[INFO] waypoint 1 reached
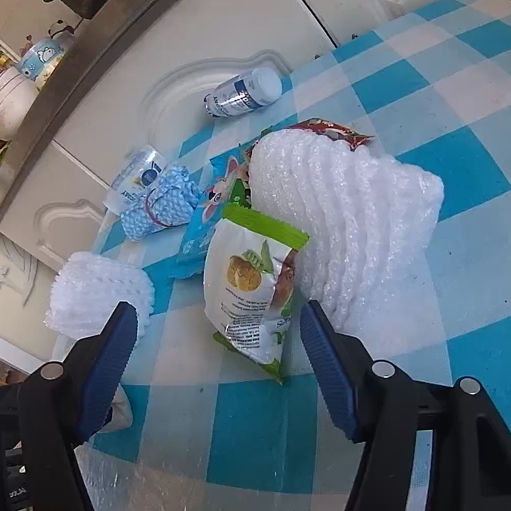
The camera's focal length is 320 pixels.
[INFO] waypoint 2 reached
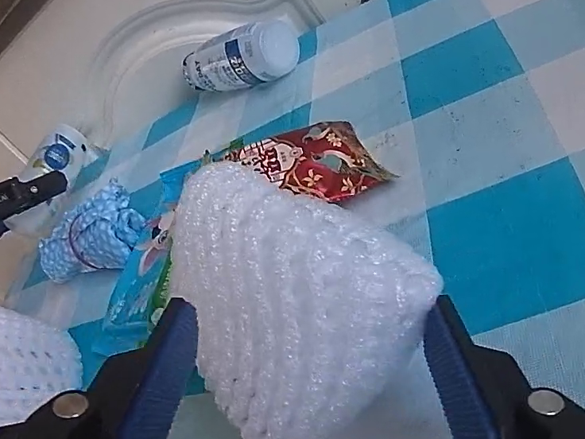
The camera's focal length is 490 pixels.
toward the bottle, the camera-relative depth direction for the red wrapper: farther
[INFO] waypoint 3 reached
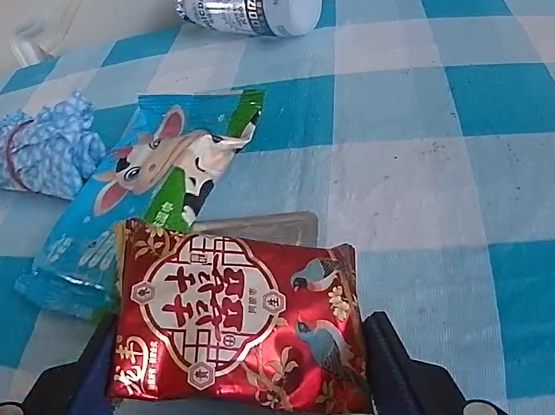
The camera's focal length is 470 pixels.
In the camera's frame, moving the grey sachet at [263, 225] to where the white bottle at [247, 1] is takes 7mm to the left, 125mm up and 81mm forward.
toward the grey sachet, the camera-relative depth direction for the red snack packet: farther
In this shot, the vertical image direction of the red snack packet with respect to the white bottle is down.
